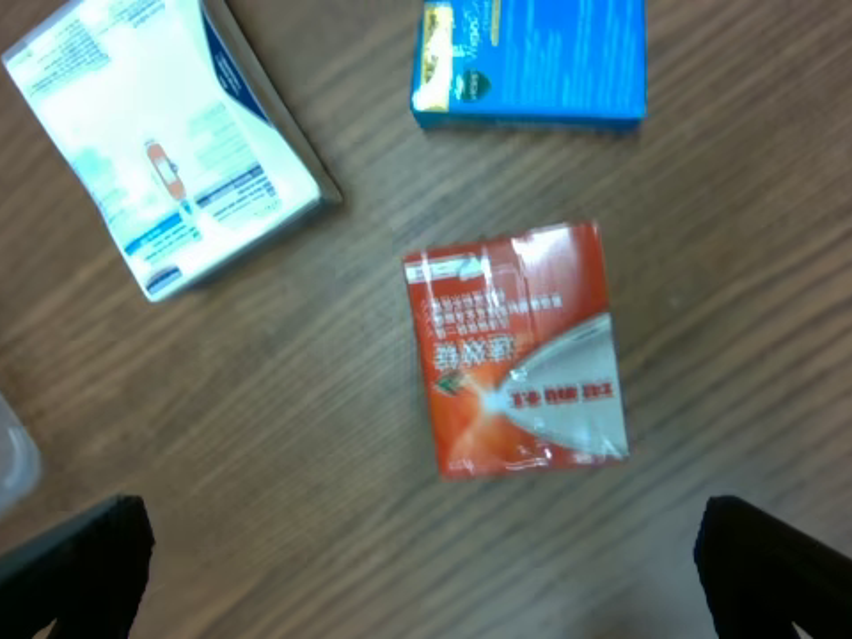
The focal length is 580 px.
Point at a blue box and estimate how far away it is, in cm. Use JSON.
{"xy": [524, 61], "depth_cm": 19.8}
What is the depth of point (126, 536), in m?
0.090
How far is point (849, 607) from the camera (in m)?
0.061
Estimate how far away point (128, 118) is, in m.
0.213
